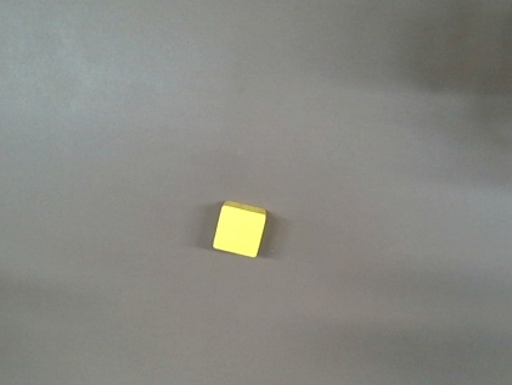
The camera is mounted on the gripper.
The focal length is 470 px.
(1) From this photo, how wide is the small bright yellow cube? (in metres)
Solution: 0.049 meters
